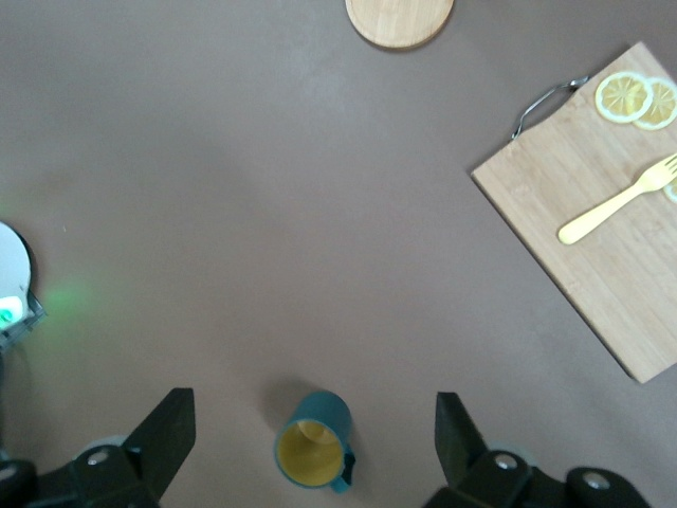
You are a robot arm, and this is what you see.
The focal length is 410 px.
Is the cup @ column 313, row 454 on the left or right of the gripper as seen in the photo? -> Left
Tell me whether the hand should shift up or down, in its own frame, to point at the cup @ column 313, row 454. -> Down
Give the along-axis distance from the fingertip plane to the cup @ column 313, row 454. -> 0.337 meters
